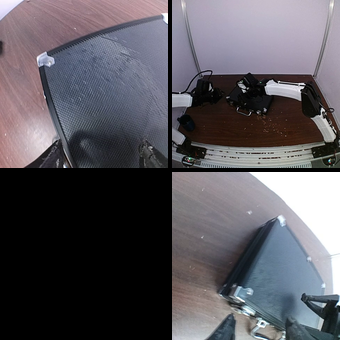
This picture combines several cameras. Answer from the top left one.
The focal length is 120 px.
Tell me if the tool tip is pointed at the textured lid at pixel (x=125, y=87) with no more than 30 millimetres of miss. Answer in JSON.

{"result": false}

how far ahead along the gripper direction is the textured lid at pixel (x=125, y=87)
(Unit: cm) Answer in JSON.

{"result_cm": 4.1}

